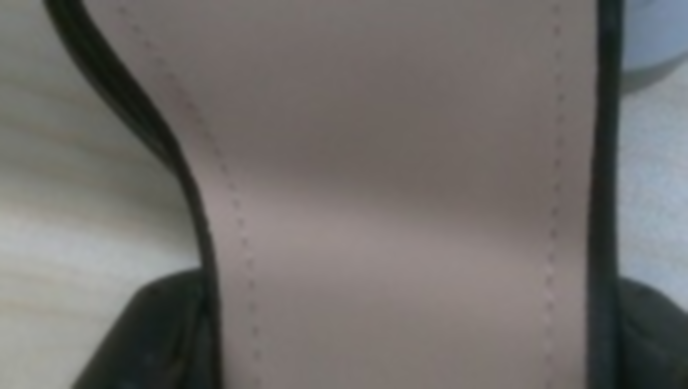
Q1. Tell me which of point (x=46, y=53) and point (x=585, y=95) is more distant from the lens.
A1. Measured from the camera, the farther of point (x=46, y=53) and point (x=585, y=95) is point (x=46, y=53).

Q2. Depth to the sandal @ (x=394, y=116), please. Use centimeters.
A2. The distance from the camera to the sandal @ (x=394, y=116) comes out to 8.1 centimetres.

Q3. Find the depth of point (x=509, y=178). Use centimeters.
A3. Seen from the camera, point (x=509, y=178) lies at a depth of 8.0 centimetres.

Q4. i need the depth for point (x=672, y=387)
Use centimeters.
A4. Measured from the camera, point (x=672, y=387) is 7.5 centimetres away.

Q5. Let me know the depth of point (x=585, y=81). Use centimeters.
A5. The depth at point (x=585, y=81) is 8.1 centimetres.

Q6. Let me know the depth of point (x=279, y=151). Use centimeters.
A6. From where the picture was taken, point (x=279, y=151) is about 8.2 centimetres away.

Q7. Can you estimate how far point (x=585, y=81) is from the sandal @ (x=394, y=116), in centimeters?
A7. The sandal @ (x=394, y=116) and point (x=585, y=81) sit about 2.0 centimetres from each other.

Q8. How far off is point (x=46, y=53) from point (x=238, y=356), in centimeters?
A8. Point (x=238, y=356) and point (x=46, y=53) sit about 8.5 centimetres from each other.

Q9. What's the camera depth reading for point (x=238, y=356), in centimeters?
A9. The depth at point (x=238, y=356) is 8.0 centimetres.

